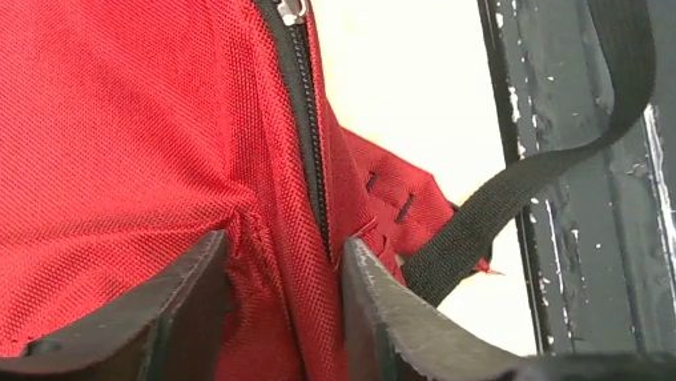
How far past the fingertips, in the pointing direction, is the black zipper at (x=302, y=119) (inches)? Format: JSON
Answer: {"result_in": 0.9}
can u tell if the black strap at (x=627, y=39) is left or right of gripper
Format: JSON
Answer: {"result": "right"}
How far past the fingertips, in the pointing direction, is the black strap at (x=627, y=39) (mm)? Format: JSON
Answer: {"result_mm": 134}
